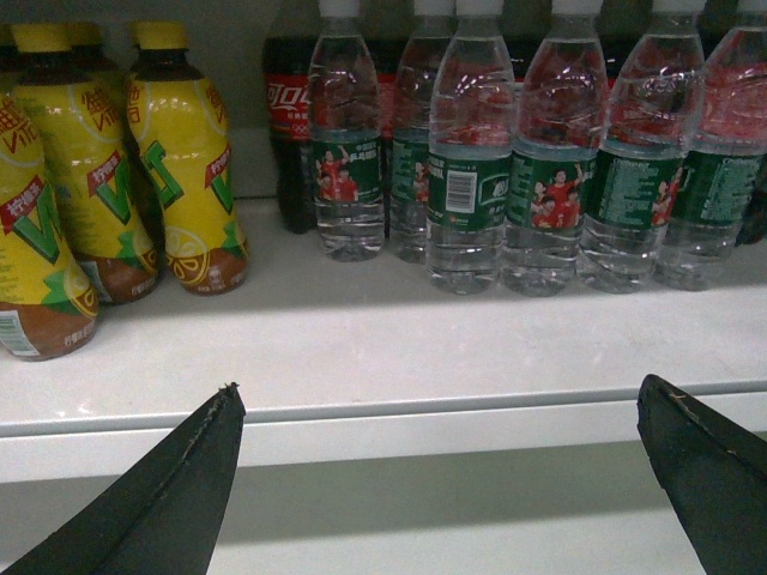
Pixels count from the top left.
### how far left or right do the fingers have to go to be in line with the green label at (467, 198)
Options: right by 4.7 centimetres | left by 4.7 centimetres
right by 4.7 centimetres

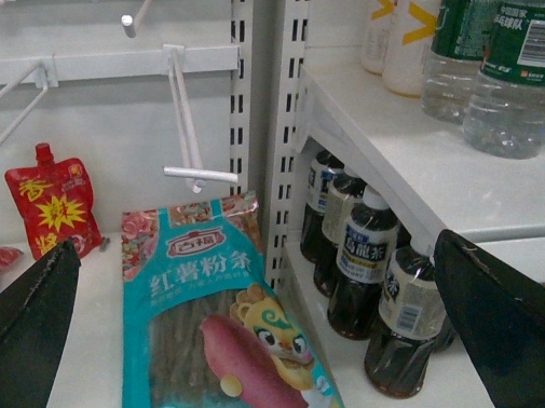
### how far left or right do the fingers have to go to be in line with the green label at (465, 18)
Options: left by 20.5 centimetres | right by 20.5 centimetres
right by 20.5 centimetres

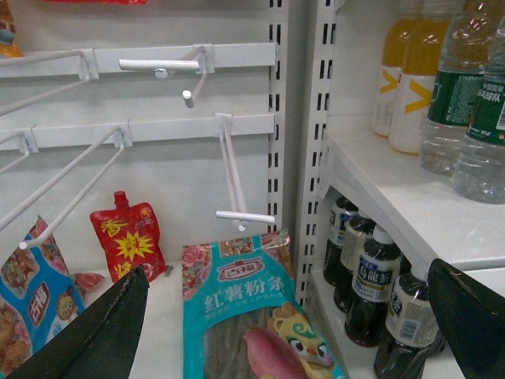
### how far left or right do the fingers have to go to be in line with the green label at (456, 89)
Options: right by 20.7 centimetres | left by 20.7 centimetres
right by 20.7 centimetres

